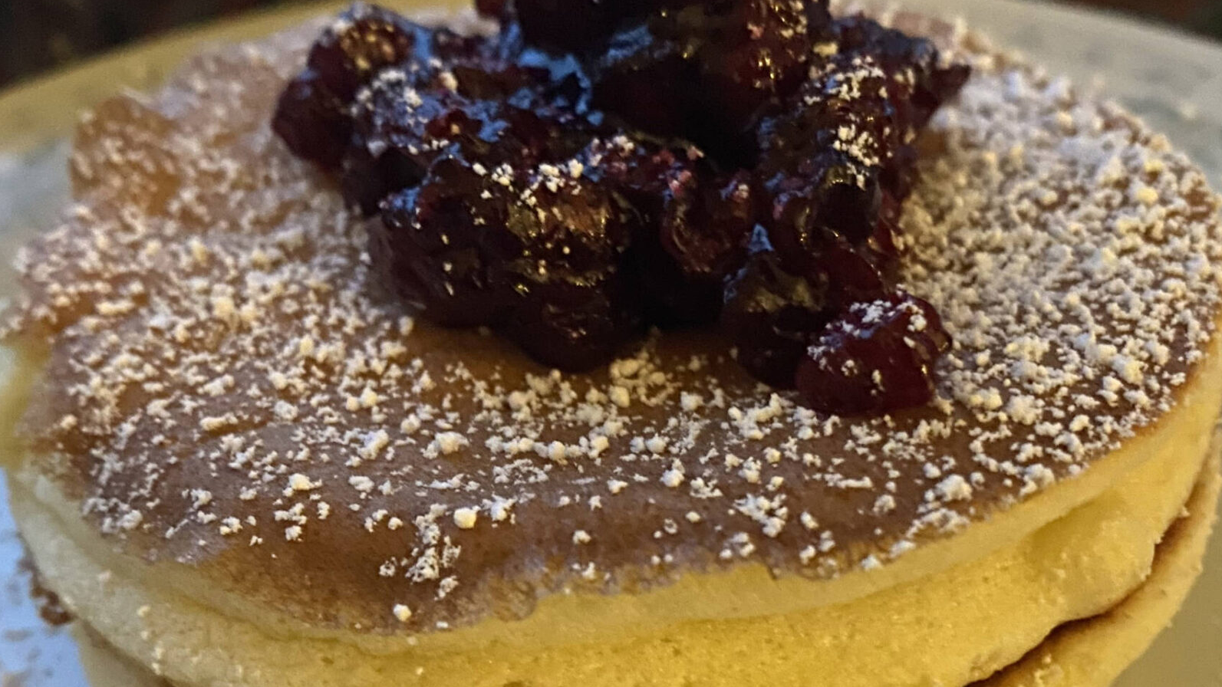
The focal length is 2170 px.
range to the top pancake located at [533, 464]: 7.4 in
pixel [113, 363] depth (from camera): 8.1 in
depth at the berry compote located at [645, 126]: 8.0 in
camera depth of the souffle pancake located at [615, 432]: 7.5 in
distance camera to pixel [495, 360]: 7.9 in
